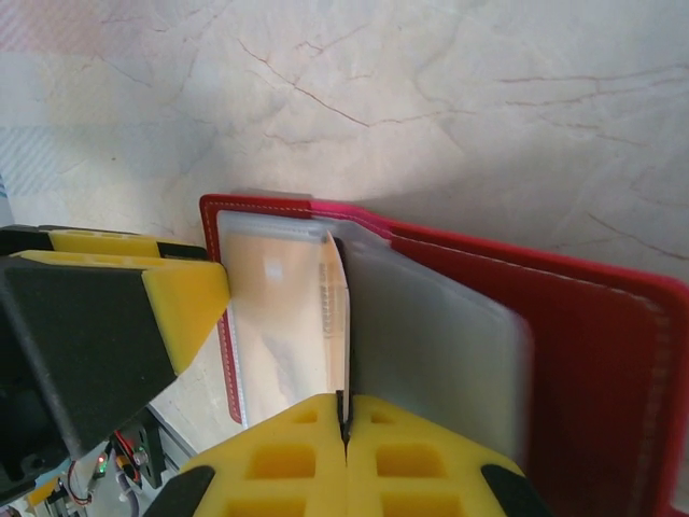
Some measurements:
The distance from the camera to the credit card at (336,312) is 0.132 m.
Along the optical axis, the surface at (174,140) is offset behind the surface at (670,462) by 0.104 m.
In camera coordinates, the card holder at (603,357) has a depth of 0.083 m.
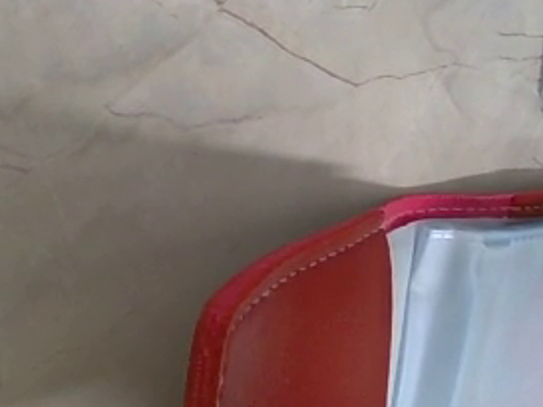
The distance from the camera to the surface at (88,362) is 0.111 m.
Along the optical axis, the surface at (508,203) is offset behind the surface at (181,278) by 0.043 m.
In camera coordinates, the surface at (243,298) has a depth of 0.111 m.
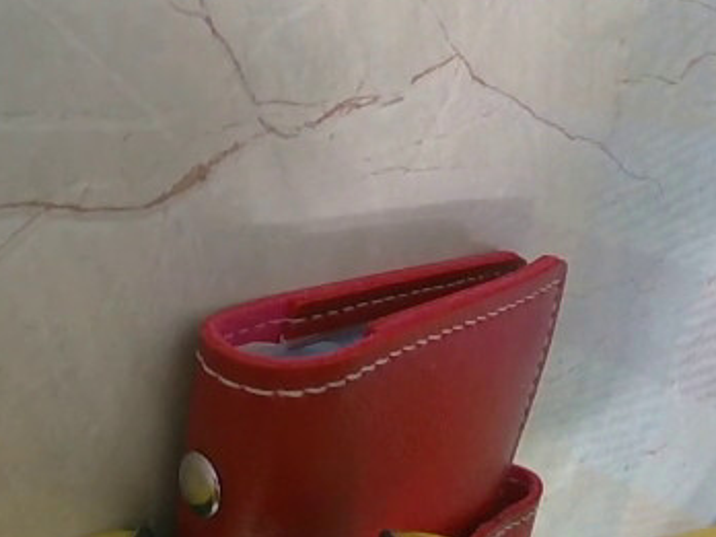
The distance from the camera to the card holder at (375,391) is 0.089 m.
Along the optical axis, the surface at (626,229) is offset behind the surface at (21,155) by 0.122 m.
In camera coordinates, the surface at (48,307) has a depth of 0.070 m.
